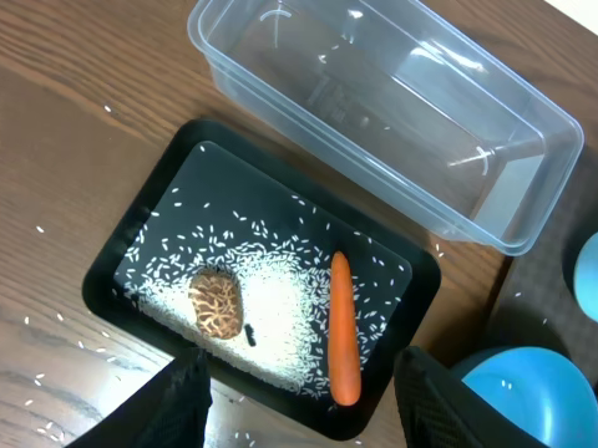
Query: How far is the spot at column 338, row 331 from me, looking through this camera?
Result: 36.8 centimeters.
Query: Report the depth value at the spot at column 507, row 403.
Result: I'd estimate 40.8 centimeters.
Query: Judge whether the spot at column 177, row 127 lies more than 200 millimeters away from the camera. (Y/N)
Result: Y
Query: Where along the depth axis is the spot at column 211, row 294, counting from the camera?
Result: Depth: 35.0 centimeters.
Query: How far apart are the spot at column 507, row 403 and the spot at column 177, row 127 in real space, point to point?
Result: Roughly 42.7 centimeters.
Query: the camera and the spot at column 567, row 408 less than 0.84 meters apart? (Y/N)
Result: Y
